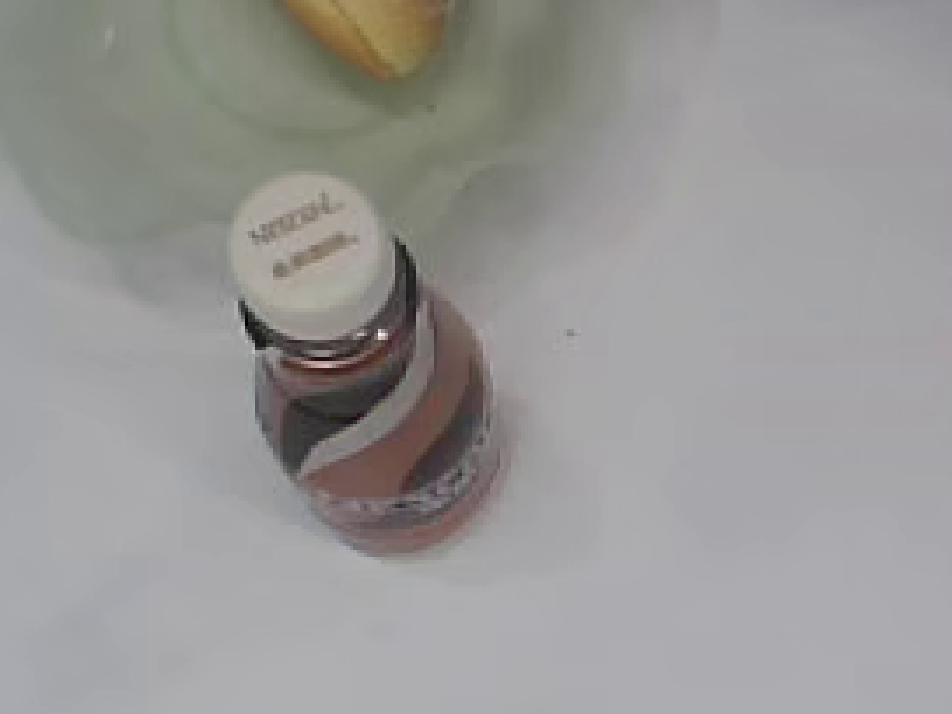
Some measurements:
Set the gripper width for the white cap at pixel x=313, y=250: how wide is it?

0.031 m.

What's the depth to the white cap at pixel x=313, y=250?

0.344 m.

